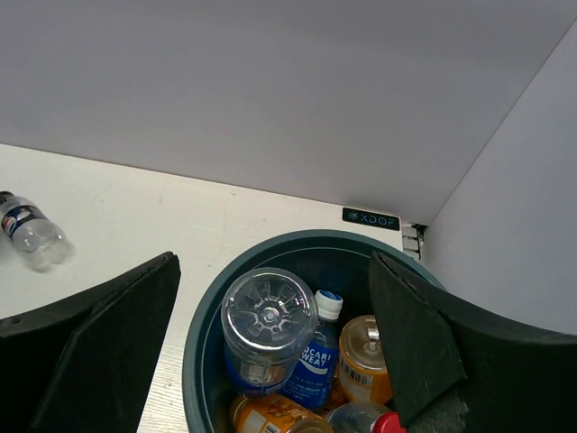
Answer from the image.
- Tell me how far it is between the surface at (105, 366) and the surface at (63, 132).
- 68.3 cm
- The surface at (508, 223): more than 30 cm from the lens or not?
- yep
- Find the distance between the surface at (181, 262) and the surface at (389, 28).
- 44.9 cm
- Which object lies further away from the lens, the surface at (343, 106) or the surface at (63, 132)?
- the surface at (63, 132)
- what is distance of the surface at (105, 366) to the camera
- 9.1 cm
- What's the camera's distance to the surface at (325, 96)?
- 51.6 cm
